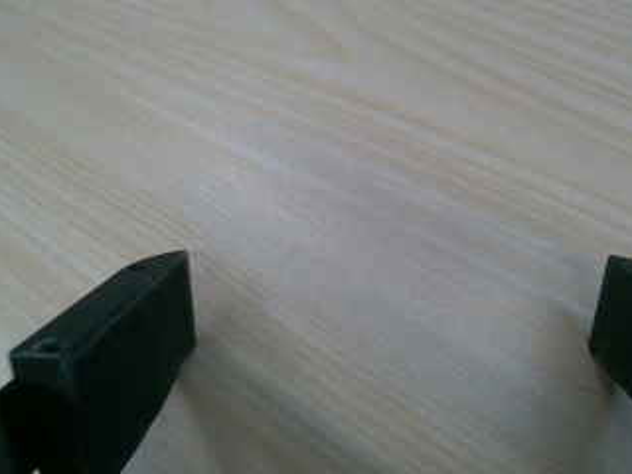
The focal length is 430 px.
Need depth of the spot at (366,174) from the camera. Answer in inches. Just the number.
4.8
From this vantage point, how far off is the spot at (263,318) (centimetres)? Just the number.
10.4
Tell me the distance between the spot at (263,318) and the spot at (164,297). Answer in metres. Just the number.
0.035
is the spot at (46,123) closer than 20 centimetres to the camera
Yes
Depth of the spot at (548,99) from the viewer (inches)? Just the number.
5.1
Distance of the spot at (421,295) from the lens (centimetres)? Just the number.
10.3
